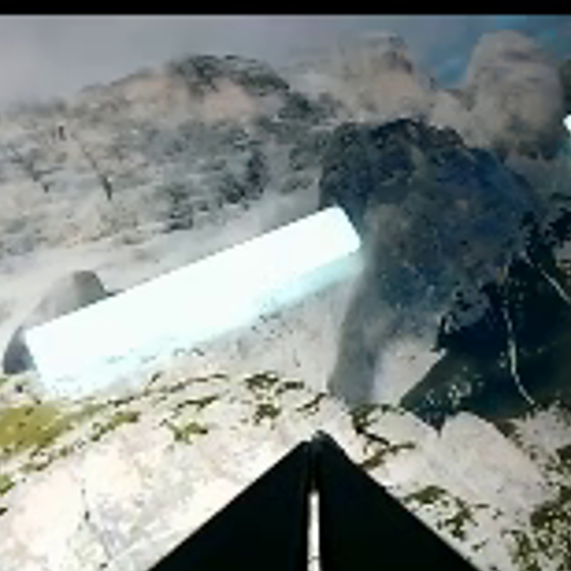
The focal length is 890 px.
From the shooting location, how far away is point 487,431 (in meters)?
0.552

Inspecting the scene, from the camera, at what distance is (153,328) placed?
529 millimetres

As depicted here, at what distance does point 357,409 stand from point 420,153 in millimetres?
195

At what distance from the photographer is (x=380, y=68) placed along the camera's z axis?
64.6cm

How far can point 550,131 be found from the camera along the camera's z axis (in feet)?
2.172

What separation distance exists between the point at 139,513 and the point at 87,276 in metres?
0.146

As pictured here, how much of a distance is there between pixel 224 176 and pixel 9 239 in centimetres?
14.0

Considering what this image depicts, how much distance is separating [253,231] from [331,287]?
6.1cm

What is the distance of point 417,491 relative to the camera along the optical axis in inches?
20.54

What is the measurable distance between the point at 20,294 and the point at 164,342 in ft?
0.289

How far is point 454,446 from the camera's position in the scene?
54.1 centimetres

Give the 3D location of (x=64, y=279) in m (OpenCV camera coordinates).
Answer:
(-0.131, -0.003, 0.529)

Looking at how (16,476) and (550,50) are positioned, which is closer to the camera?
(16,476)

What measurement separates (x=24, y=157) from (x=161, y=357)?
153 millimetres

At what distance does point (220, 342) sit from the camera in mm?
535

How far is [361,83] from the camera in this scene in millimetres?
637

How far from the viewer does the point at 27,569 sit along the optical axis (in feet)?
1.495

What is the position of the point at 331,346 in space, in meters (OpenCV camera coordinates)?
(0.029, 0.038, 0.552)

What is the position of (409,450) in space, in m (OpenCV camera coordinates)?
(0.075, 0.100, 0.534)
